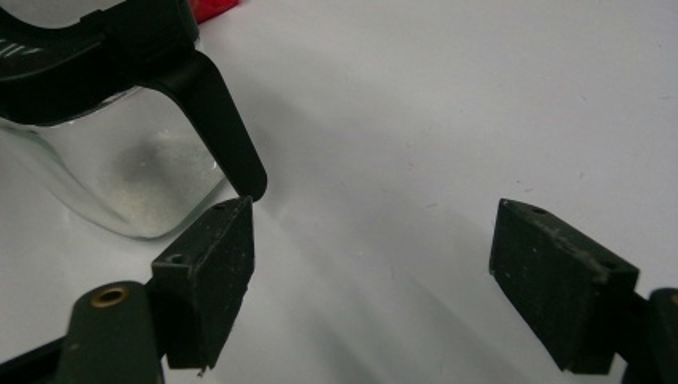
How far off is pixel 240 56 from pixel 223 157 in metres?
0.179

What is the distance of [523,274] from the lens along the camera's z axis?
0.081 metres

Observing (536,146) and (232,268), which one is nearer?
(232,268)

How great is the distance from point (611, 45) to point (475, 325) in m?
0.219

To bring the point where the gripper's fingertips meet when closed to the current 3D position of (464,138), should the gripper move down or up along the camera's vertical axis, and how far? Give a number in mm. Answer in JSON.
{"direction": "up", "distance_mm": 34}

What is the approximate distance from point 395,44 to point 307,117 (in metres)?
0.101

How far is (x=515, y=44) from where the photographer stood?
0.786 ft

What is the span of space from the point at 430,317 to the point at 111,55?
13.3 cm

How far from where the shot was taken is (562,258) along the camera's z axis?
69mm

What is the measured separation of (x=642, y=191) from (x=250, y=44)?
27.1 cm

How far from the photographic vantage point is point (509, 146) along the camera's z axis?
17.4 cm

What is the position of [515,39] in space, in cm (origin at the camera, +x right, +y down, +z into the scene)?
(12.5, -10.8, 24.4)

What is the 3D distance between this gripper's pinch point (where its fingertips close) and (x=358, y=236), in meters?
0.039

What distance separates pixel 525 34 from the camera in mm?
247

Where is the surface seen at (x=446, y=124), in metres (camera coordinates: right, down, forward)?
(0.060, -0.037, 0.191)

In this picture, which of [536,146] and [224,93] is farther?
[536,146]

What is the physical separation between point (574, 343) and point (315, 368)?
0.263ft

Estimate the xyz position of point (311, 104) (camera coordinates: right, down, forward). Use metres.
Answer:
(-0.017, -0.054, 0.217)

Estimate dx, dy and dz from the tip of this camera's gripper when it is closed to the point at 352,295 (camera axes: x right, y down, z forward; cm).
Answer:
(-0.3, 3.3, 2.0)

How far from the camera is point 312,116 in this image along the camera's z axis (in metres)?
0.209

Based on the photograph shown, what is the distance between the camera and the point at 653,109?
18.0 centimetres

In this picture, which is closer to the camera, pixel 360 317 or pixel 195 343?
pixel 195 343

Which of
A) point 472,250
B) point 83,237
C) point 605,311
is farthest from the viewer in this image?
point 83,237

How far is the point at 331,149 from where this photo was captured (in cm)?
18.7

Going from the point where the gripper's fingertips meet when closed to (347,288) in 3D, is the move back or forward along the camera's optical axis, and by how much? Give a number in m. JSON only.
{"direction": "forward", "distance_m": 0.022}

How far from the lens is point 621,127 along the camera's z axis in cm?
17.5

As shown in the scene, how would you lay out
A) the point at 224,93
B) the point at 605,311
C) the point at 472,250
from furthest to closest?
1. the point at 472,250
2. the point at 224,93
3. the point at 605,311
